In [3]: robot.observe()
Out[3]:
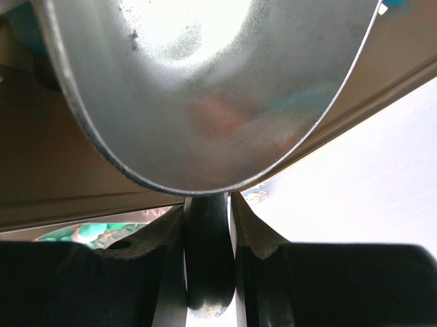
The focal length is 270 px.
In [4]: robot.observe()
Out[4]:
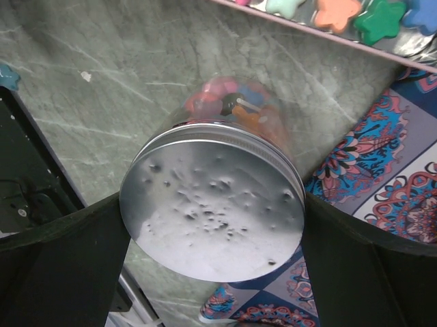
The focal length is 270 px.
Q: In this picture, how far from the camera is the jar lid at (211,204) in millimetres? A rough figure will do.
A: 113
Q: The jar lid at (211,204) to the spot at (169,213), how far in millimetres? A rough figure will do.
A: 20
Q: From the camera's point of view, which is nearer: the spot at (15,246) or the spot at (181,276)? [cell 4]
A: spot at (15,246)
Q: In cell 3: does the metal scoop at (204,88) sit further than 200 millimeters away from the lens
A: no
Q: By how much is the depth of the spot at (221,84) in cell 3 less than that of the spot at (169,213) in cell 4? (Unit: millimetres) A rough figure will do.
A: 23
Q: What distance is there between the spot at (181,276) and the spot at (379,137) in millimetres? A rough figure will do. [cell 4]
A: 254
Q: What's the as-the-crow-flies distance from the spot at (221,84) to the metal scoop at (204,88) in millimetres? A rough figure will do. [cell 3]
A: 6
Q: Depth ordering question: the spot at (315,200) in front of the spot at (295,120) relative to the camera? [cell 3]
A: no
